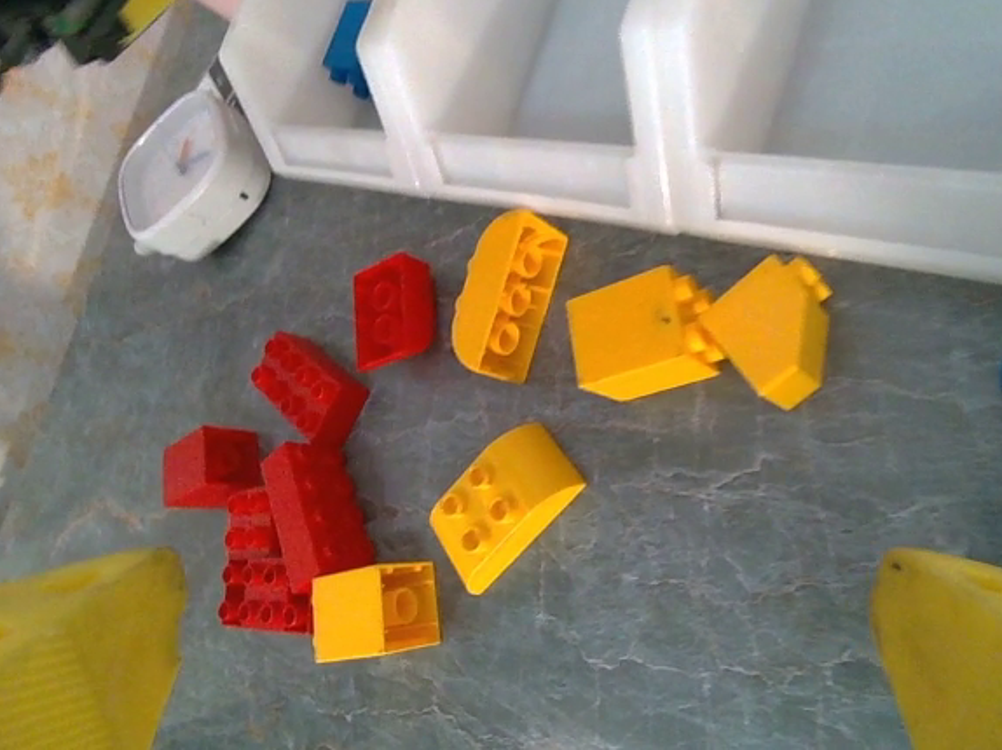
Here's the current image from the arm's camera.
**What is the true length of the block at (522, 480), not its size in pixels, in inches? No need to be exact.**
2 inches

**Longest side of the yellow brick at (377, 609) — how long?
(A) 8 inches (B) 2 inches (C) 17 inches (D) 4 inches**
(B) 2 inches

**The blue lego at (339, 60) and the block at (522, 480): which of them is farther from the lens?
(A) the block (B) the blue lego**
(B) the blue lego

